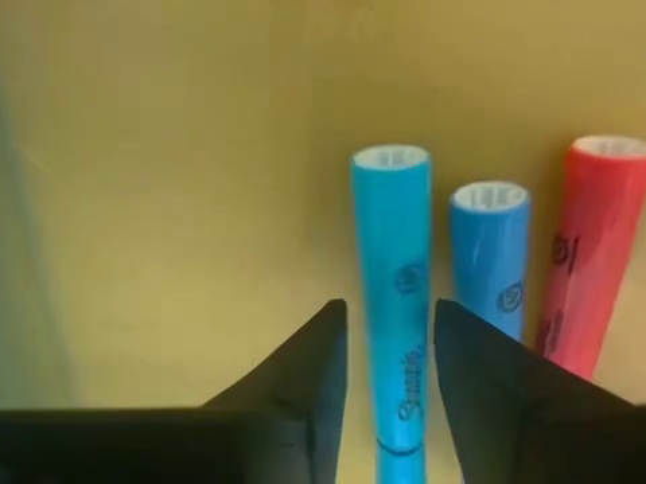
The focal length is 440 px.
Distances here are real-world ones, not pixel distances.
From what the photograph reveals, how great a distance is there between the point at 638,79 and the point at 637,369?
9.5 cm

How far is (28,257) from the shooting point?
12.6 cm

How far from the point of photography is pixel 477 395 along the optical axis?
76 millimetres

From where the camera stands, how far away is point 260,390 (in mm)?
62

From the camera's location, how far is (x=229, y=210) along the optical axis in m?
0.118

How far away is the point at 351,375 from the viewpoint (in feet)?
0.472

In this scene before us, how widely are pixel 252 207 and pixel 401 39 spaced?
5.6 cm

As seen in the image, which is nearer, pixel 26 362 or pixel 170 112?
pixel 170 112

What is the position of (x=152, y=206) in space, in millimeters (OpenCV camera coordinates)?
(-45, -9, 119)

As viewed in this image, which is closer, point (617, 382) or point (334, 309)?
point (334, 309)

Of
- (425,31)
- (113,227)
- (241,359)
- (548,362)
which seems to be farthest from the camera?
(241,359)

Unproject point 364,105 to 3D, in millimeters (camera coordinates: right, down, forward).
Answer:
(10, -33, 103)

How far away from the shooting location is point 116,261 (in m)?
0.128

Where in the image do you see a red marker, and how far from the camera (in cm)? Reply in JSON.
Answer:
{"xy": [598, 249], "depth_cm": 9.8}

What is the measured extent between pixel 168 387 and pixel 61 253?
0.056 meters

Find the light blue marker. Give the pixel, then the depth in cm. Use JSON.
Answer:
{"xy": [392, 316], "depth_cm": 10.6}

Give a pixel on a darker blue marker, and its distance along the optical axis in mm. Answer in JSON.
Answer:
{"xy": [491, 256], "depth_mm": 99}

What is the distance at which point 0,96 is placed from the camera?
106 mm

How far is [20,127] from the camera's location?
11.0 centimetres

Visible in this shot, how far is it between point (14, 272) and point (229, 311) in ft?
0.200
